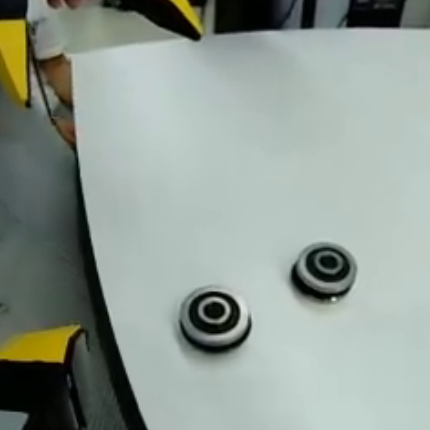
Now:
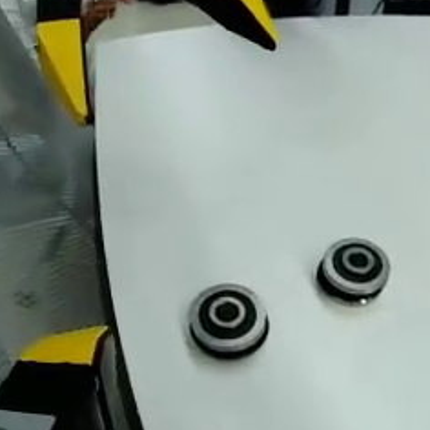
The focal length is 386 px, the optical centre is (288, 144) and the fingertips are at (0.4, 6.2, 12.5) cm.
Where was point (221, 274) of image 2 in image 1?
[205, 276]
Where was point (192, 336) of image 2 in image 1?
[182, 332]
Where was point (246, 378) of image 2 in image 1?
[234, 370]
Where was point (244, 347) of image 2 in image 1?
[230, 342]
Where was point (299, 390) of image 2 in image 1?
[280, 384]
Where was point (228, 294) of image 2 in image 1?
[214, 294]
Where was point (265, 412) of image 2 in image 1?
[252, 404]
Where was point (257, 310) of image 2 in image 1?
[241, 308]
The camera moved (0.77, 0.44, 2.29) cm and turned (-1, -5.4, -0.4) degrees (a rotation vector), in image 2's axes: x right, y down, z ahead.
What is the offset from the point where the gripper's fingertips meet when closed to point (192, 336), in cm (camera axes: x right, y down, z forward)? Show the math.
Same point in image 1: (182, 332)
Lens distortion: too large to triangulate
Depth ≈ 18.4 cm
Right of the camera ≈ -5.1 cm
Down from the camera ≈ 10.2 cm
Offset = (right, down, depth) - fingertips = (-5.1, 10.2, 18.4) - (0.4, 6.2, 12.5) = (-5.5, 4.0, 5.9) cm
Is that point where the fingertips would close? no
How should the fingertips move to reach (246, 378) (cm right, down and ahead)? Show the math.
Same point in image 1: (234, 370)
Lens distortion: too large to triangulate
Depth ≈ 17.4 cm
Right of the camera ≈ -2.2 cm
Down from the camera ≈ 12.1 cm
Offset = (right, down, depth) - fingertips = (-2.2, 12.1, 17.4) - (0.4, 6.2, 12.5) = (-2.6, 5.9, 4.9) cm
Is that point where the fingertips would close? no
